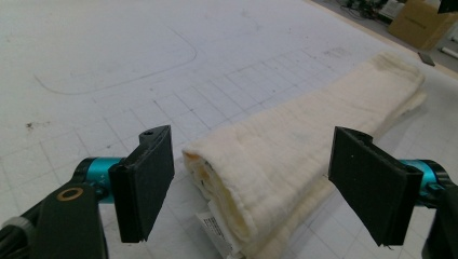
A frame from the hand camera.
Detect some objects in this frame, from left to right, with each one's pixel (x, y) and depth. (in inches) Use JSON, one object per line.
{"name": "folded cream cloth", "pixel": [265, 173], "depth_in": 5.3}
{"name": "cardboard box", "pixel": [419, 24], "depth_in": 96.9}

